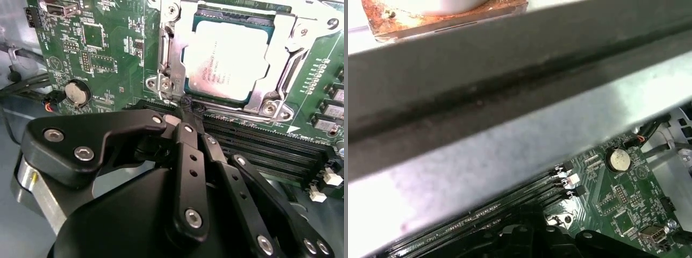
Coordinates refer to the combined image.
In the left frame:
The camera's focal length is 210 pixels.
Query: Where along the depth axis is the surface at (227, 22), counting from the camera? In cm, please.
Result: 11.3 centimeters
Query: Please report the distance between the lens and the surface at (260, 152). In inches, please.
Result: 6.4 inches
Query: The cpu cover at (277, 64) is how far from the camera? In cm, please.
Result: 11.8 centimeters
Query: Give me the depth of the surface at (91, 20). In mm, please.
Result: 142 millimeters
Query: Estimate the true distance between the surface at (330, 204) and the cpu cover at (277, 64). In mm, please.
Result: 123 millimeters
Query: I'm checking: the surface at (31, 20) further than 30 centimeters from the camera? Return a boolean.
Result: false
